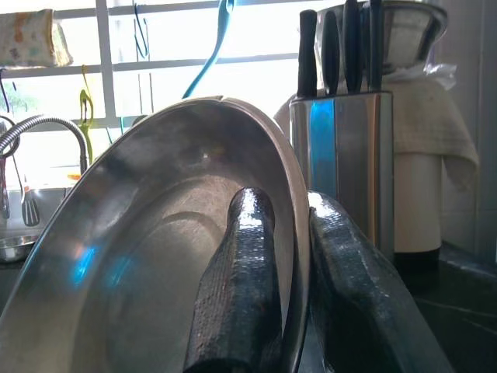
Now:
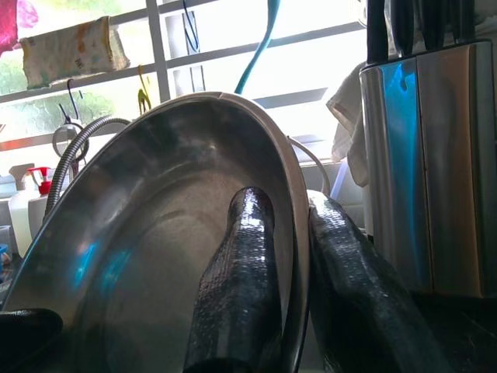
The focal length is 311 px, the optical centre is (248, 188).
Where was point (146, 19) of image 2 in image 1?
[94, 18]
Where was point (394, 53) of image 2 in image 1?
[322, 87]
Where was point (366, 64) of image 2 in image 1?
[296, 97]
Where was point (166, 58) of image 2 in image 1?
[113, 61]
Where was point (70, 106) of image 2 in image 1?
[1, 97]
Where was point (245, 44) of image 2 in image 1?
[194, 58]
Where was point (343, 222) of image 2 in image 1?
on the gripper
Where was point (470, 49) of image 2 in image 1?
[376, 97]
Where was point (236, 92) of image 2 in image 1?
hidden
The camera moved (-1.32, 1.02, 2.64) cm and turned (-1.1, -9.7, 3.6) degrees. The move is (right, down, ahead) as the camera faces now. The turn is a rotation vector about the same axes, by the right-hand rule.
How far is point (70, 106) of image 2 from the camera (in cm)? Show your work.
In image 1: (1, 97)
Lens distortion: small
Corrected for the turn = (1, 97) rotated by (1.1, 9.7, -3.6) degrees = (72, 113)
Parallax in y = 113 - 106 = 7 px, too small to triangulate
Estimated depth ~ 66.7 cm
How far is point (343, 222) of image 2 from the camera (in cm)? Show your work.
In image 1: it moves with the camera, so can't triangulate
Estimated depth ~ 7.6 cm
